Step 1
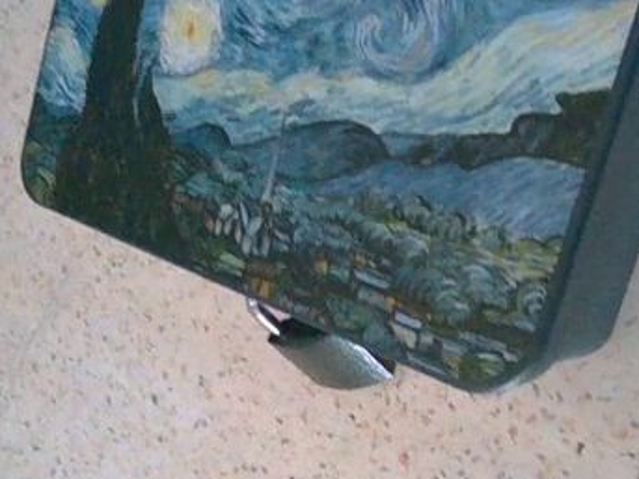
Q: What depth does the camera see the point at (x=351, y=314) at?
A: ~16.1 cm
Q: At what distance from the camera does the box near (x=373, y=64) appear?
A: ~16.2 cm
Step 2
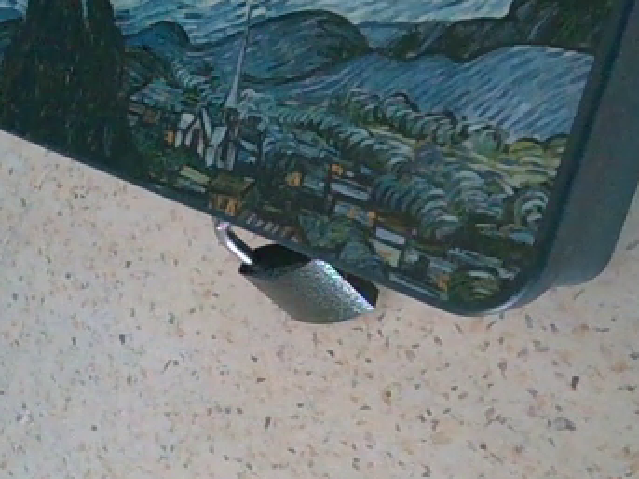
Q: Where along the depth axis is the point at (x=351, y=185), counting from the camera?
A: ~14.2 cm
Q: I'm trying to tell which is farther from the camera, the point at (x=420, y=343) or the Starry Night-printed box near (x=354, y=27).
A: the point at (x=420, y=343)
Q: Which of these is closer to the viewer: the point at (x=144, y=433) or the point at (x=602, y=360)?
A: the point at (x=602, y=360)
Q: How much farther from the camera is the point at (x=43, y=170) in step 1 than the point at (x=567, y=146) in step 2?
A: 10.7 cm
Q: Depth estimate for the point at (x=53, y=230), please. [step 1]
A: ~34.2 cm
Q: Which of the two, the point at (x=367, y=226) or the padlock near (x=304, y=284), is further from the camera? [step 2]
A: the padlock near (x=304, y=284)
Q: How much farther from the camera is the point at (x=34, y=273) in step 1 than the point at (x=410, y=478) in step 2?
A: 13.3 cm
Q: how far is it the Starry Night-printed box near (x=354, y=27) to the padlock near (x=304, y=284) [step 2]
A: ~8.5 cm
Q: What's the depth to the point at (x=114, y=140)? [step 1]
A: ~20.9 cm
